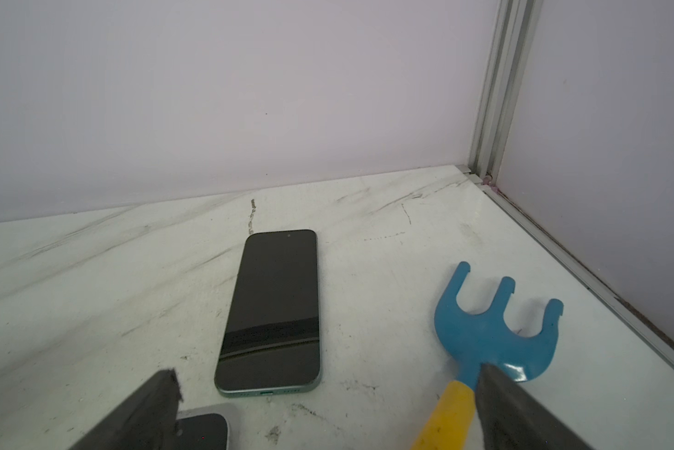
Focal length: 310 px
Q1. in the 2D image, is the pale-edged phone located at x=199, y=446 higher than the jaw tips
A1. no

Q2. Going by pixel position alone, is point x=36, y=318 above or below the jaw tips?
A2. above

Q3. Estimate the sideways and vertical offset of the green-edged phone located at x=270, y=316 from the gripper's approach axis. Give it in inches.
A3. 1.6 in to the left, then 3.5 in down

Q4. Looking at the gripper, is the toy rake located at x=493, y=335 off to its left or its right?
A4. right

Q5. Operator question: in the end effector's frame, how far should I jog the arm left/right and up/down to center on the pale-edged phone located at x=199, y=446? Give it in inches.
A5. 2.7 in to the left, then 3.8 in down

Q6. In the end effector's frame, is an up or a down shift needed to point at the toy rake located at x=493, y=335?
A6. down

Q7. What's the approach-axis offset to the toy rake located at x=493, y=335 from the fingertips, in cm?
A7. 8.3 cm

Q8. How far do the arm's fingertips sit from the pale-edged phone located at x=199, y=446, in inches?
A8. 4.9 in

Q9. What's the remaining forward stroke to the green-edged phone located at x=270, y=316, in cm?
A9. 11.6 cm

